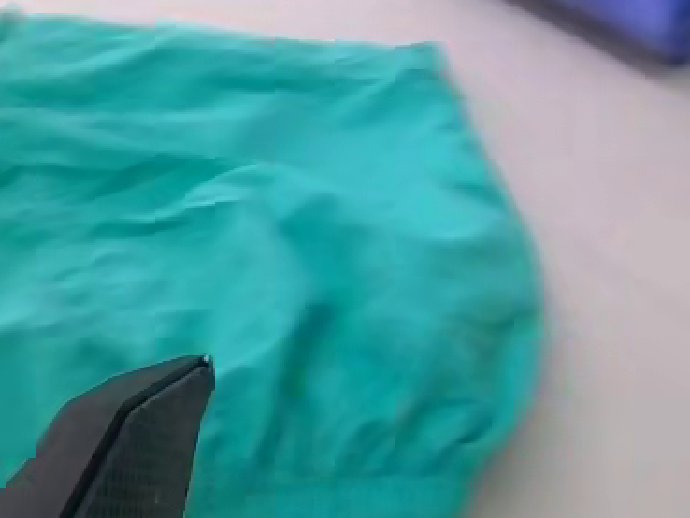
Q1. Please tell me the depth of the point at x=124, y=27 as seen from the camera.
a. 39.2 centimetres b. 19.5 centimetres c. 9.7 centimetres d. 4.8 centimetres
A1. a

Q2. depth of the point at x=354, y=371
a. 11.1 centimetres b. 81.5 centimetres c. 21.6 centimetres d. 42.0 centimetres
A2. c

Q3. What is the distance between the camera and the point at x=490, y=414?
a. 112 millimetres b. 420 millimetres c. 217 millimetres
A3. c

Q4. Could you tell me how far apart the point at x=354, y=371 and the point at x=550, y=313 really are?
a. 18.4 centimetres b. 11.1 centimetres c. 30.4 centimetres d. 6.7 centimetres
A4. b

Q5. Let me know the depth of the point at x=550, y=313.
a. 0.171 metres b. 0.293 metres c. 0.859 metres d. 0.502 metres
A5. b

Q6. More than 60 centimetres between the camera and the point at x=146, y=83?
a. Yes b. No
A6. b

